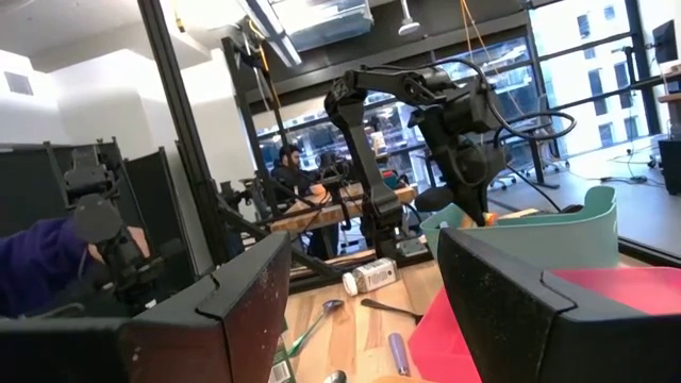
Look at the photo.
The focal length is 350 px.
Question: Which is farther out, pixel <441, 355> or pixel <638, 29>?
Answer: pixel <638, 29>

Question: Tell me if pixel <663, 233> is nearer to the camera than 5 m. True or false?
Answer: true

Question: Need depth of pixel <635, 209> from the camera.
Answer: 3.0 m

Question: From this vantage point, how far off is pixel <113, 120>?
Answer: 3.5 m

